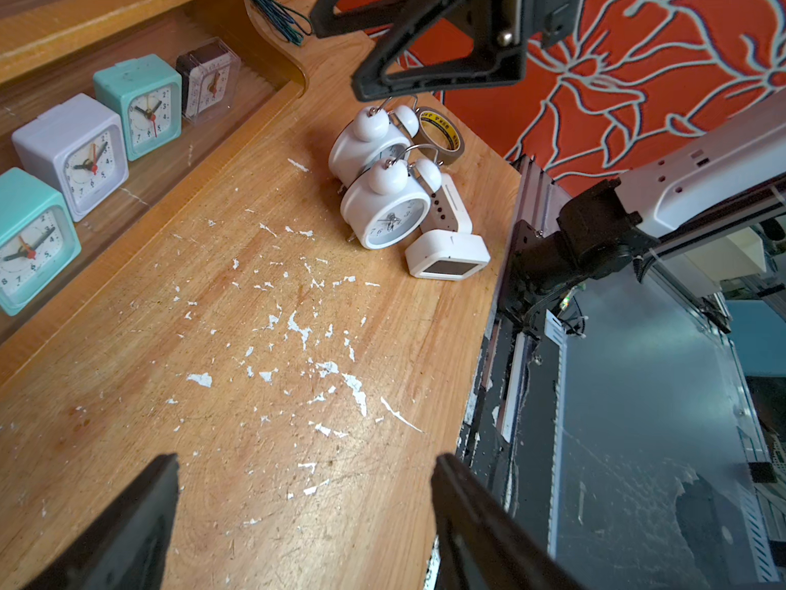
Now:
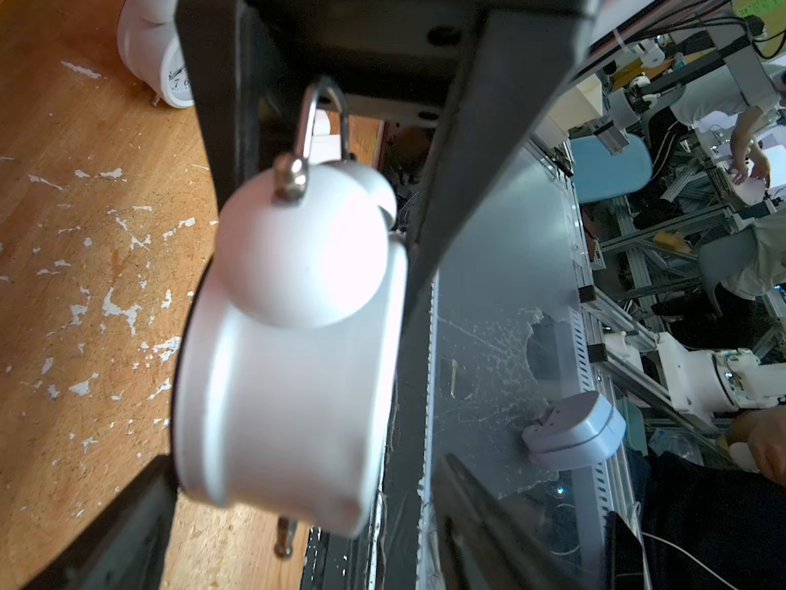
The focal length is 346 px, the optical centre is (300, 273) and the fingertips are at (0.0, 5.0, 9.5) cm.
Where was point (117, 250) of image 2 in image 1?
[302, 285]
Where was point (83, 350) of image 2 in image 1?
[272, 348]
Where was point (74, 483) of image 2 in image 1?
[250, 446]
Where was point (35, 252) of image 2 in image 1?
[255, 272]
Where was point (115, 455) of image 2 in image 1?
[279, 437]
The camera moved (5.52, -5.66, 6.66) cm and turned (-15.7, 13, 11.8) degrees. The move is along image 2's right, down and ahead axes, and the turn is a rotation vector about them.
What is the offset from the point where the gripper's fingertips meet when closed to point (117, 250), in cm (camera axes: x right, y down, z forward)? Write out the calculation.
Match in image 1: (302, 285)
Lens distortion: small
Without the rotation = (302, 285) rotated by (15.7, -13, -11.8) degrees = (214, 196)
Parallax in x = 214 - 117 = 97 px
Pixels from centre = 214 - 300 = -86 px
Depth = (focal length * move right - pixels from centre * move ahead) / parallax = (346 * 5.52 - (-86) * 6.66) / 97 = (1909.92 - (-572.76)) / 97 = 2482.68 / 97 = 25.6 cm
Right of the camera = (x - centre x) * depth / focal length = (117 - 300) * 25.6 / 346 = -13.5 cm
Down from the camera = (y - centre y) * depth / focal length = (250 - 273) * 25.6 / 346 = -1.7 cm
Offset = (right, down, depth) - fingertips = (-13.5, -1.7, 25.6) - (0.0, 5.0, 9.5) = (-13.5, -6.7, 16.1) cm
Between the fingers? no
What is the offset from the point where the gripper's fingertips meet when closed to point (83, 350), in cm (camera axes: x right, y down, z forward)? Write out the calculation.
Match in image 1: (272, 348)
Lens distortion: small
Without the rotation = (272, 348) rotated by (15.7, -13, -11.8) degrees = (199, 266)
Parallax in x = 199 - 83 = 116 px
Pixels from centre = 199 - 300 = -101 px
Depth = (focal length * move right - pixels from centre * move ahead) / parallax = (346 * 5.52 - (-101) * 6.66) / 116 = (1909.92 - (-672.66)) / 116 = 2582.58 / 116 = 22.3 cm
Right of the camera ≈ -14.0 cm
Down from the camera ≈ 4.6 cm
Offset = (right, down, depth) - fingertips = (-14.0, 4.6, 22.3) - (0.0, 5.0, 9.5) = (-14.0, -0.4, 12.8) cm
Between the fingers? no
